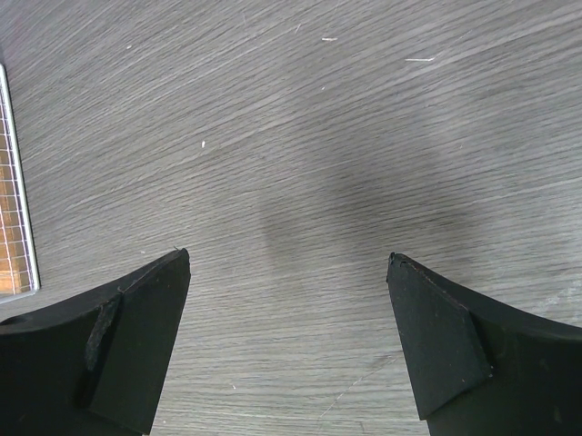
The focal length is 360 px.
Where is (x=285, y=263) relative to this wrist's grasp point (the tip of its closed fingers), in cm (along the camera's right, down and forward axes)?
(-0.1, 0.9, 5.4)

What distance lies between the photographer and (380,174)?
177mm

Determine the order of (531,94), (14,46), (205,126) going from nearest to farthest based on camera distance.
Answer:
(531,94) → (205,126) → (14,46)

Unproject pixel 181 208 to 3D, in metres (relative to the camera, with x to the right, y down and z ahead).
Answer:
(-0.073, -0.006, 0.233)

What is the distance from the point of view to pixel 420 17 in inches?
6.41

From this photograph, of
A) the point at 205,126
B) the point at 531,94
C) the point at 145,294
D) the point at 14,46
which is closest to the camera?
the point at 145,294

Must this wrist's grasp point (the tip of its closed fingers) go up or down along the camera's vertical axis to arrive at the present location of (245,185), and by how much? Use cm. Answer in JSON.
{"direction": "up", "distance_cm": 3.7}

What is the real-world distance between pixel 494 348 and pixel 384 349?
12.2 cm

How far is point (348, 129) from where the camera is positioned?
0.182 metres

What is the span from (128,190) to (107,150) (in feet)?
0.115

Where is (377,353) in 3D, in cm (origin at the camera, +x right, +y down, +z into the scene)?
(4.5, 7.1, 18.6)

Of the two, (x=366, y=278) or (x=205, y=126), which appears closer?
(x=366, y=278)

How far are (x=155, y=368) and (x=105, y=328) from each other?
0.038 metres

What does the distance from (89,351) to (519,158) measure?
17.0cm

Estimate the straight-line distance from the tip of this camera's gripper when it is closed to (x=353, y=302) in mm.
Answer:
60

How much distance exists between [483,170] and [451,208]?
0.021 metres

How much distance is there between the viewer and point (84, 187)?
0.272m

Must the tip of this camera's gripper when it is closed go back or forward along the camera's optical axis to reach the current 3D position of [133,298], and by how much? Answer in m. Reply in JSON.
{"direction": "back", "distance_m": 0.050}

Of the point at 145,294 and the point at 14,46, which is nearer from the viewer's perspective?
the point at 145,294

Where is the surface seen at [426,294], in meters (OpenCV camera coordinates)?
(0.040, 0.023, 0.105)

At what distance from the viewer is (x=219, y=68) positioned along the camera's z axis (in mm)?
211

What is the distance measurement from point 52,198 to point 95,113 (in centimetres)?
8.6

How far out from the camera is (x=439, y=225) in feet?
0.550

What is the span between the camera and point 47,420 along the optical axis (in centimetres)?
7.0

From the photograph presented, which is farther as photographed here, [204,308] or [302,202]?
[204,308]

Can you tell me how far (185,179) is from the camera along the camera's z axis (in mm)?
229

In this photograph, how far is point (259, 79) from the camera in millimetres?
200
